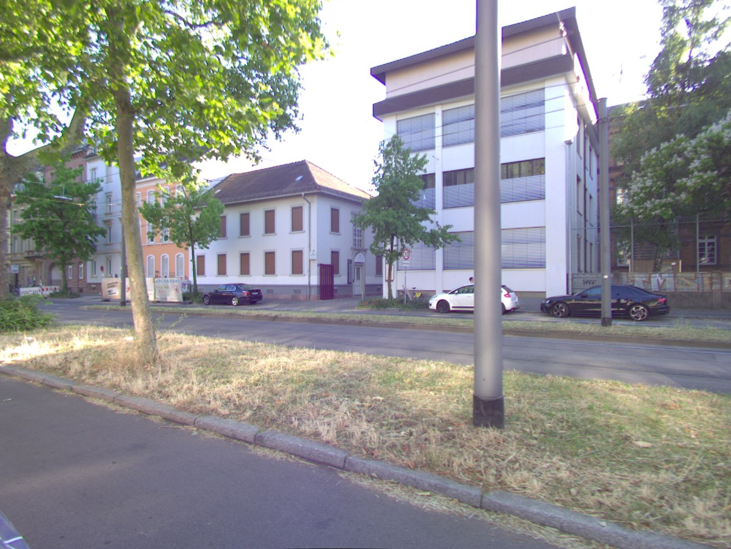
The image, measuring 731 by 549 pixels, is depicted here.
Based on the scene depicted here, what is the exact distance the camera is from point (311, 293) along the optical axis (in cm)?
3374

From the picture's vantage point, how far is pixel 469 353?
32.5ft

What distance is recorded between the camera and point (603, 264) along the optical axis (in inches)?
516

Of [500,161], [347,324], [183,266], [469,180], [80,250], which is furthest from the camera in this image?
[80,250]

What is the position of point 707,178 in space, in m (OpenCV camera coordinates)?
(14.06, -3.83, 19.70)

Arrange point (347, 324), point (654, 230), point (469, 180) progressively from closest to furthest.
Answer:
1. point (347, 324)
2. point (654, 230)
3. point (469, 180)

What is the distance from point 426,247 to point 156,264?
28.4 metres

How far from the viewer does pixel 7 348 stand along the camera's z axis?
858cm

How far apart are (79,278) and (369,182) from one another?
4376 centimetres

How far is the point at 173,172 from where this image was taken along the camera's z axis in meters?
7.47

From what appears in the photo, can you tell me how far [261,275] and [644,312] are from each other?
26255 mm

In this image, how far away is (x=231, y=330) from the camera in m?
14.8

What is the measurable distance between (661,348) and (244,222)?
105 feet

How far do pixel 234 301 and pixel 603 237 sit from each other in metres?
23.0

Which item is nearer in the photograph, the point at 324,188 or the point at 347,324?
the point at 347,324

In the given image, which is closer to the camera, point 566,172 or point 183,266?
point 566,172

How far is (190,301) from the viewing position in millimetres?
33163

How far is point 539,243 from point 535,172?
3.89 meters

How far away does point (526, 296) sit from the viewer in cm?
2628

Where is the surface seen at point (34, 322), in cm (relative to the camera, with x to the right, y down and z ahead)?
(-879, 123, 1157)

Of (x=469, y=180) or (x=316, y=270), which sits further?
(x=316, y=270)

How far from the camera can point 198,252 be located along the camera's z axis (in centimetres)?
4037

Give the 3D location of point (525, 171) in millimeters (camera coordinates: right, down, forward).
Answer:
(9041, -5683, 26512)
